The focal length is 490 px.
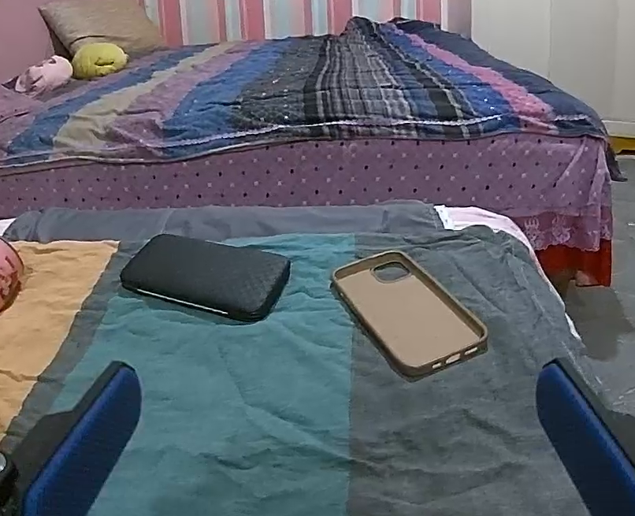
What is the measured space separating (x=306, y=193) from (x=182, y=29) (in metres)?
2.255

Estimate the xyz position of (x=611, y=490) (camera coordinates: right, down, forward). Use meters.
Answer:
(0.054, 0.045, 0.071)

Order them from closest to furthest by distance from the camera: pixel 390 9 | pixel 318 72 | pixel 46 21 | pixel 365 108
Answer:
pixel 365 108, pixel 318 72, pixel 46 21, pixel 390 9

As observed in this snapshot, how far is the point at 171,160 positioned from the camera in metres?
0.972

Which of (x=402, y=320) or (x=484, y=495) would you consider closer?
(x=484, y=495)

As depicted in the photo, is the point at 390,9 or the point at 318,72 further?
the point at 390,9

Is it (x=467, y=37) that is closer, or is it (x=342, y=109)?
(x=342, y=109)

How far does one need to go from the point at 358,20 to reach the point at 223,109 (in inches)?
73.19

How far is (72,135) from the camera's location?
1051mm

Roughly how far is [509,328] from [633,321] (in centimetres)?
99.4

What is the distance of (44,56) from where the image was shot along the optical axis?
207.8 cm

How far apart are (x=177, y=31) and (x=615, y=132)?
2.615 metres

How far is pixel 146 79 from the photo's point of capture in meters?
1.505

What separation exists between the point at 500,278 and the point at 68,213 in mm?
535

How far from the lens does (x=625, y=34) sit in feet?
6.226

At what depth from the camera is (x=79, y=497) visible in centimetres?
7.6

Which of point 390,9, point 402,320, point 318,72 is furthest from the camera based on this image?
point 390,9

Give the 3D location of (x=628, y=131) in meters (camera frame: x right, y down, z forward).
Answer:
(1.654, -0.649, 2.140)

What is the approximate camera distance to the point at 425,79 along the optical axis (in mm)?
1146

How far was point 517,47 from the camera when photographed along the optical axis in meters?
2.016

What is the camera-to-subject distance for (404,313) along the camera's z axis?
386 millimetres

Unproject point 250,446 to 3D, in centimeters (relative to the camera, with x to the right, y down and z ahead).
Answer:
(-4.2, 11.8, 28.8)

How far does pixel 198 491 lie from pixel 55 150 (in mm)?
1021
